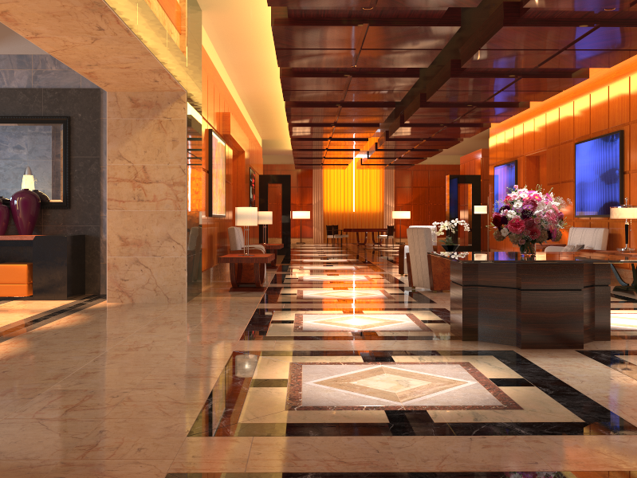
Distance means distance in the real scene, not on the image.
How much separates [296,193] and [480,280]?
2742cm

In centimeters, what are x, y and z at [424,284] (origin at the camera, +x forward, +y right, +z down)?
(1062, 159, 68)

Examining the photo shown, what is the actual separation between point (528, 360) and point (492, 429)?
76.0 inches

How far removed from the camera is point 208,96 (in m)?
11.5

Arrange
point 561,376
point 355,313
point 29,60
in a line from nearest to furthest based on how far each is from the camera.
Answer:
point 561,376, point 355,313, point 29,60

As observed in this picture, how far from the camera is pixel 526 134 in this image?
16930 millimetres

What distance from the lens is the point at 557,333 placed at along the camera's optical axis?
19.3 feet

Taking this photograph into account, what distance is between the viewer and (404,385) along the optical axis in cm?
460

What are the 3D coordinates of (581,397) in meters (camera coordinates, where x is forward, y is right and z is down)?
(4.30, 1.59, 0.95)

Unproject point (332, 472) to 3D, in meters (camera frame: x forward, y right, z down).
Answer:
(3.02, 0.06, 0.99)

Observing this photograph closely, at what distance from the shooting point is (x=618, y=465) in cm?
311

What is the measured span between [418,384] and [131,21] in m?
3.97

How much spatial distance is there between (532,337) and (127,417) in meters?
3.48

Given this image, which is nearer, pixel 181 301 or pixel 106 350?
pixel 106 350

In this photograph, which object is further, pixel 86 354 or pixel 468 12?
pixel 468 12

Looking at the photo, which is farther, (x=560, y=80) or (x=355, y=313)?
(x=560, y=80)

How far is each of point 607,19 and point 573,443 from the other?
6.16 meters

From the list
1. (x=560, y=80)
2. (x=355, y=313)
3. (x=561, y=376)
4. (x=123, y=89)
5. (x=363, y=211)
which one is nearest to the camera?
(x=561, y=376)

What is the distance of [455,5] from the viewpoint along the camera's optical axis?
7208mm

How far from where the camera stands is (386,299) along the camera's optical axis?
953 centimetres

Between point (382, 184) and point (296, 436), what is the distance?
30.3 m

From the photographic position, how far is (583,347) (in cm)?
590

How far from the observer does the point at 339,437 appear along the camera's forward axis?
3.49 m
